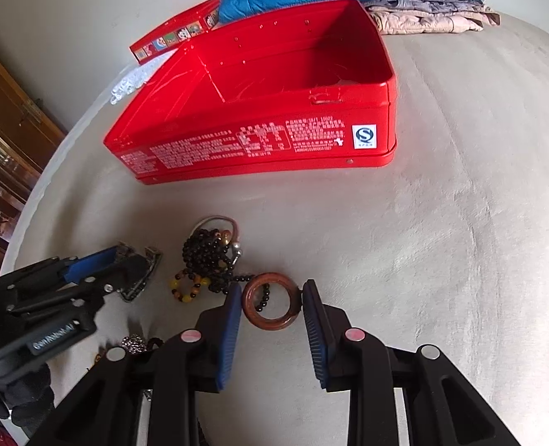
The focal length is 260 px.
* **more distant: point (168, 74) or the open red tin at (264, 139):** point (168, 74)
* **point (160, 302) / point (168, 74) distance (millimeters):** 274
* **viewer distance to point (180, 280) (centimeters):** 16.8
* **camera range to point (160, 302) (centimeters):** 16.8
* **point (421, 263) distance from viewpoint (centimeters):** 12.6
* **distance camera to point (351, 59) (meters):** 0.246
